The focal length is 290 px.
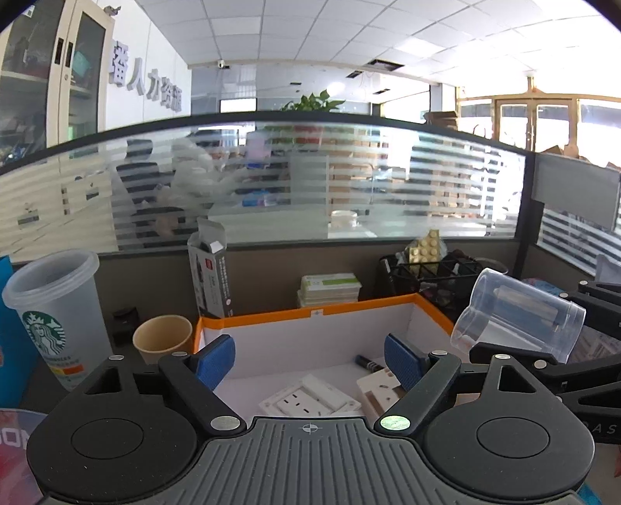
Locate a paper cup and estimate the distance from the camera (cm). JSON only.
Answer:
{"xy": [163, 338], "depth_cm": 33.3}

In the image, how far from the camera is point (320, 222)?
485mm

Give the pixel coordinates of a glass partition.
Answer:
(311, 183)

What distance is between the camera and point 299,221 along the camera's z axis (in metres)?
0.478

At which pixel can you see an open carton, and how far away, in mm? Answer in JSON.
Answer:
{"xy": [212, 272], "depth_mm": 407}

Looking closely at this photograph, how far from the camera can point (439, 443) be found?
0.050 meters

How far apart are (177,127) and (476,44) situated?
12.851 ft

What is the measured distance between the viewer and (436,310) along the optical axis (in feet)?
1.107

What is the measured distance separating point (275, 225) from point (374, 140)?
220 mm

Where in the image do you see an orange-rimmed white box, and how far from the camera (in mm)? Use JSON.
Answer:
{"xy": [311, 313], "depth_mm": 346}

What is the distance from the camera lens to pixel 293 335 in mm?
353

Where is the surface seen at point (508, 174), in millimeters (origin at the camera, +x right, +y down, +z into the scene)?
(436, -207, 509)

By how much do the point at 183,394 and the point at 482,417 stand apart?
0.259 ft

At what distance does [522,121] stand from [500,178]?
14.218ft

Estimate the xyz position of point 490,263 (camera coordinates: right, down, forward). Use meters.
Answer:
(0.391, -0.011, 0.548)

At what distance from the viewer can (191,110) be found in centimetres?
405.0

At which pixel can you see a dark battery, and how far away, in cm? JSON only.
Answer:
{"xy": [369, 363], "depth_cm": 37.9}

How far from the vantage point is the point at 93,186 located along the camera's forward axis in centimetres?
38.3

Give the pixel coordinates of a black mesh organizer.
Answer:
(431, 272)

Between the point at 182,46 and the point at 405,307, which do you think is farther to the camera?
the point at 182,46

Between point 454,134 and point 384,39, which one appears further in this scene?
point 384,39

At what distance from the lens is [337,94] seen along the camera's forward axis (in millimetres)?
4614

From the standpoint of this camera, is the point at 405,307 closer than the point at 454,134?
Yes
